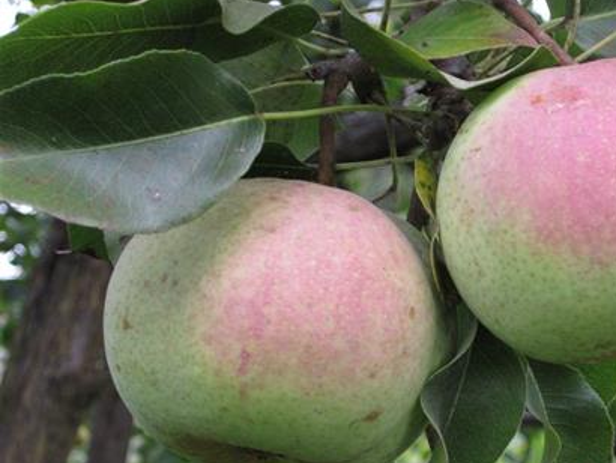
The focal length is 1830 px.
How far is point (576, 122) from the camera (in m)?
0.423
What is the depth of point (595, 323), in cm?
42.3
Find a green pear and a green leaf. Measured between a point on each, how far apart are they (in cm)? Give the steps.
Green pear: pixel (278, 332), depth ≈ 42.3 cm
Green leaf: pixel (439, 445), depth ≈ 45.8 cm
Gap in the image plane ≈ 4.7 cm
Depth gap = 45.8 - 42.3 = 3.5 cm
Total distance = √(gap in the image plane² + depth gap²) = √(4.7² + 3.5²) = 5.9 cm
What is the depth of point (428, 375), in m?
0.459
